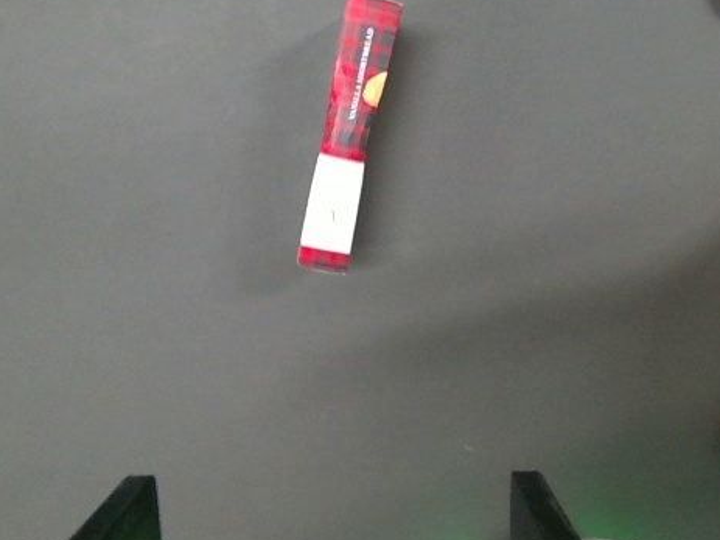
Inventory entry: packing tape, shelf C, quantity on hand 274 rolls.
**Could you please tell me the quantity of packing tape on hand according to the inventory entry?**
274 rolls

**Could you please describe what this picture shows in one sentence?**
A narrow red plaid box labelled vanilla shortbread, with a white panel, lies on a plain grey surface, with two dark gripper fingers at the bottom edge of the view.

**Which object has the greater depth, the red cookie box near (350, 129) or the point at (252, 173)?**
the point at (252, 173)

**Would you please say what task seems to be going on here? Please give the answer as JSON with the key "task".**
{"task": "The gripper seems to be positioned near a box on a grey surface, possibly to pick it up."}

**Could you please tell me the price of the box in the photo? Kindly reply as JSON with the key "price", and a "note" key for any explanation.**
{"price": null, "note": "The photo can't show what the box cost, so I can't tell."}

